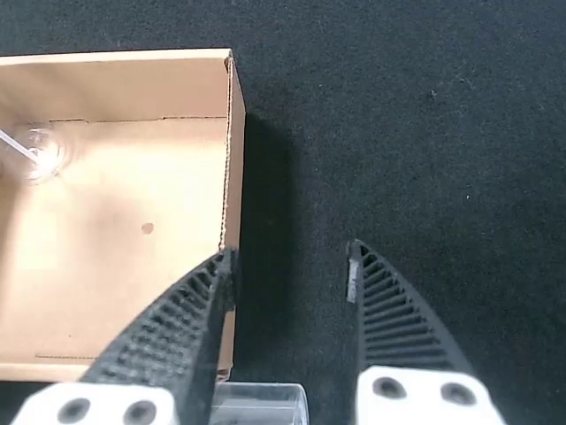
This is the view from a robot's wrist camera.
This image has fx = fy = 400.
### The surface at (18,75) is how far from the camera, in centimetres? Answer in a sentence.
It's about 19.8 cm away.

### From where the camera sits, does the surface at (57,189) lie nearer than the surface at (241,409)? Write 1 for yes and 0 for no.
0

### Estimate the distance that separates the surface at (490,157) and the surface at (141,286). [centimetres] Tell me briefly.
Approximately 19.9 cm.

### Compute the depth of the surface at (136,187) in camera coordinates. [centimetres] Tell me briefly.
Around 22.3 cm.

